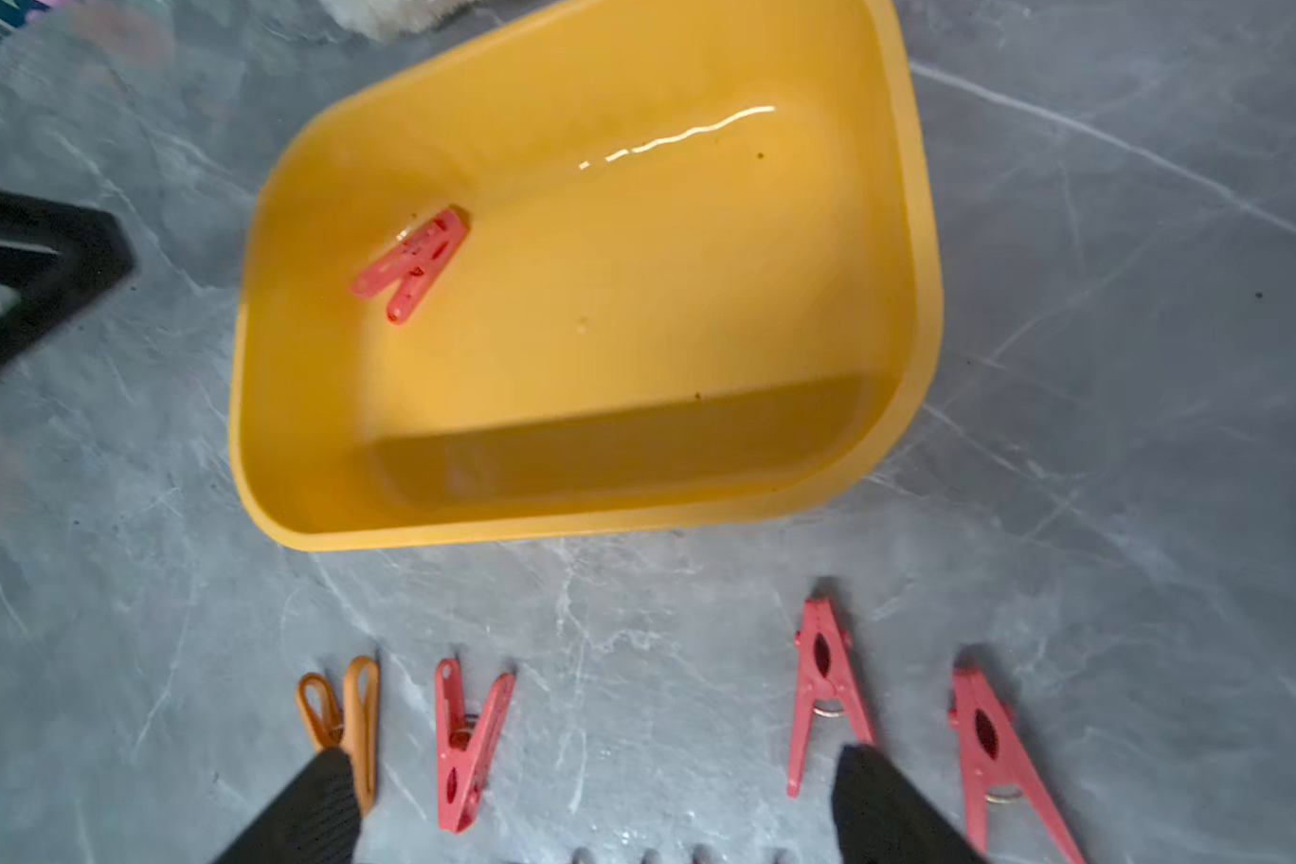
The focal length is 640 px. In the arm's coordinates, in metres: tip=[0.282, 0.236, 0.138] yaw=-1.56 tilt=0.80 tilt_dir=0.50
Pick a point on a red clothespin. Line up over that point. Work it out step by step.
Red clothespin: pixel (996, 762)
Going straight down, the gripper lands at: (750, 673)
Offset right in the image ≈ 0.067 m
Offset up in the image ≈ -0.017 m
Image right, in the arm's axes = (cos(yaw), sin(yaw)) = (cos(-1.56), sin(-1.56)) = (0.011, -1.000)
Image up, in the arm's axes = (-sin(yaw), cos(yaw)) = (1.000, 0.011)
Move = offset right × image right + offset up × image up = 0.067 × (0.011, -1.000) + (-0.017) × (1.000, 0.011) = (-0.016, -0.067) m
New position = tip + move = (0.282, 0.236) + (-0.016, -0.067) = (0.266, 0.169) m
Length of the move = √((-0.016)² + (-0.067)²) = 0.069 m
Lined up already (within 0.02 m)? 0.069 ≥ 0.02, so no
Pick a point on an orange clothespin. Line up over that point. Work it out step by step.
Orange clothespin: pixel (364, 723)
Going straight down, the gripper lands at: (750, 673)
Offset right in the image ≈ -0.155 m
Offset up in the image ≈ -0.027 m
Image right, in the arm's axes = (cos(yaw), sin(yaw)) = (cos(-1.56), sin(-1.56)) = (0.011, -1.000)
Image up, in the arm's axes = (-sin(yaw), cos(yaw)) = (1.000, 0.011)
Move = offset right × image right + offset up × image up = -0.155 × (0.011, -1.000) + (-0.027) × (1.000, 0.011) = (-0.029, 0.155) m
New position = tip + move = (0.282, 0.236) + (-0.029, 0.155) = (0.253, 0.391) m
Length of the move = √((-0.029)² + 0.155²) = 0.158 m
Lined up already (within 0.02 m)? 0.158 ≥ 0.02, so no
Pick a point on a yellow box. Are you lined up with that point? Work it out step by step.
Yellow box: pixel (660, 355)
Going straight down, the gripper lands at: (750, 673)
Offset right in the image ≈ -0.026 m
Offset up in the image ≈ 0.105 m
Image right, in the arm's axes = (cos(yaw), sin(yaw)) = (cos(-1.56), sin(-1.56)) = (0.011, -1.000)
Image up, in the arm's axes = (-sin(yaw), cos(yaw)) = (1.000, 0.011)
Move = offset right × image right + offset up × image up = -0.026 × (0.011, -1.000) + 0.105 × (1.000, 0.011) = (0.105, 0.027) m
New position = tip + move = (0.282, 0.236) + (0.105, 0.027) = (0.387, 0.263) m
Length of the move = √(0.105² + 0.027²) = 0.108 m
Lined up (within 0.02 m)? 0.108 ≥ 0.02, so no
